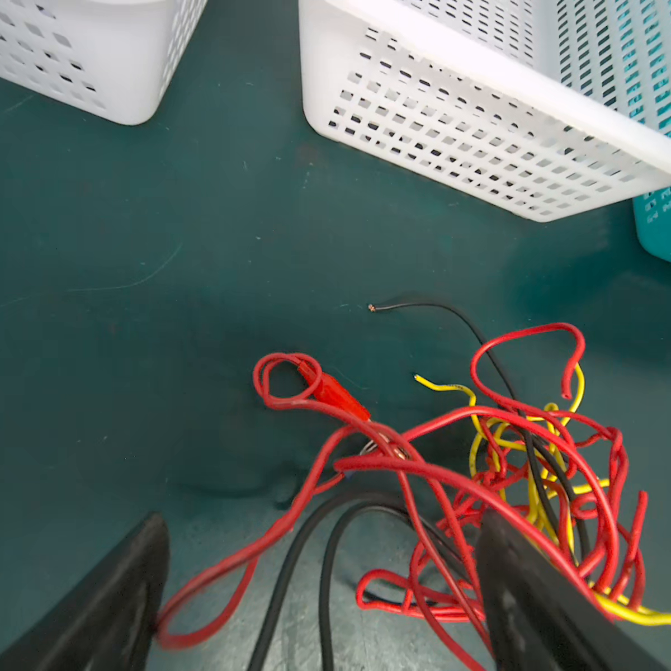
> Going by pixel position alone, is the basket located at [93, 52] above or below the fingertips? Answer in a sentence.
The basket located at [93, 52] appears above the fingertips in the photo.
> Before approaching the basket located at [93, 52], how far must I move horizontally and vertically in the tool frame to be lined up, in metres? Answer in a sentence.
To line the gripper up with the basket located at [93, 52] in its own frame, it should move 0.090 m left and 0.112 m up.
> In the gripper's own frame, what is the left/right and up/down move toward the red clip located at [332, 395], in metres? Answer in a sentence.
To line the gripper up with the red clip located at [332, 395] in its own frame, it should move 0.008 m right and 0.029 m down.
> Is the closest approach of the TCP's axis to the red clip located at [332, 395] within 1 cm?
no
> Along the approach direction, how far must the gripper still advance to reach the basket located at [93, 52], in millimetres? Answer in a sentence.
Only counting the approach direction, the basket located at [93, 52] is forward of the fingertip plane by 123 mm.
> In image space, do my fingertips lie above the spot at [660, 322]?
No.
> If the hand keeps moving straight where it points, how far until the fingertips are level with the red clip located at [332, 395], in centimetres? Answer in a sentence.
Projected onto the approach axis, the distance from the fingertips to the red clip located at [332, 395] comes to 9.7 cm.
